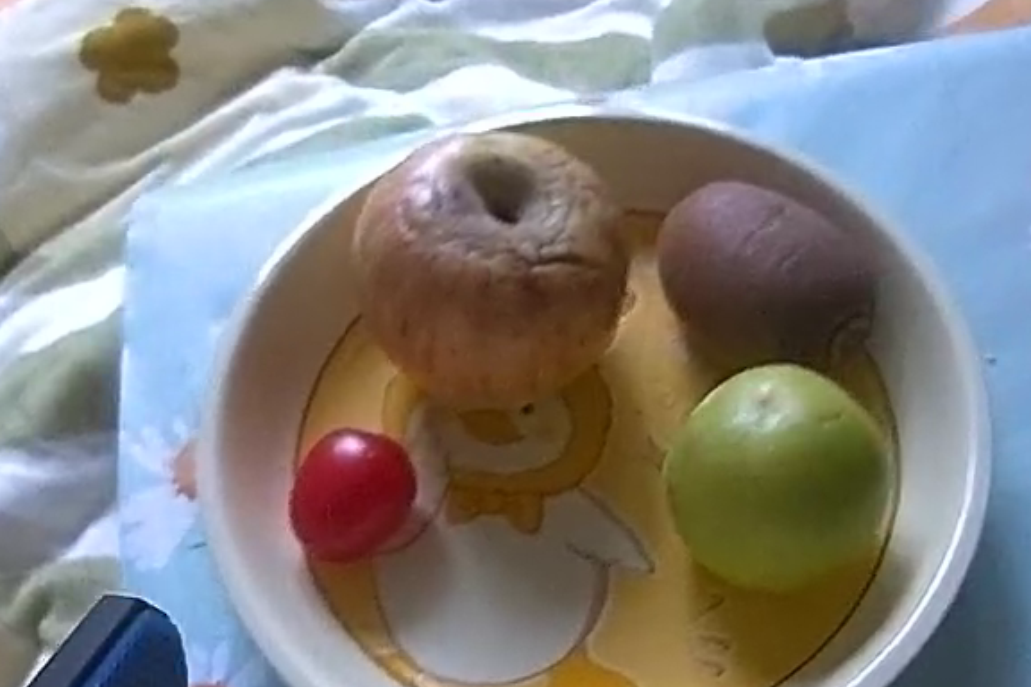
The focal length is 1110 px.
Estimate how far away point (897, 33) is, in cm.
68.5
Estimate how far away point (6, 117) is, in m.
0.591
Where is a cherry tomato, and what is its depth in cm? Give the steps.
Location: (357, 487)
Edge pixels: (290, 496), (416, 496)
Apparent size = 416 - 290 = 126 px
True size: about 3.2 cm
Depth = focal length * true size / apparent size = 1110 * 3.2 / 126 = 28.2 cm
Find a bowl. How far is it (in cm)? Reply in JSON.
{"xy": [546, 650], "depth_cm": 26.0}
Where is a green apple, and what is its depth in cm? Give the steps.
Location: (774, 480)
Edge pixels: (673, 519), (883, 433)
Apparent size = sqrt((883 - 673)^2 + (519 - 433)^2) = 227 px
True size: about 5.2 cm
Depth = focal length * true size / apparent size = 1110 * 5.2 / 227 = 25.4 cm
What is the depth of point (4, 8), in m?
0.635
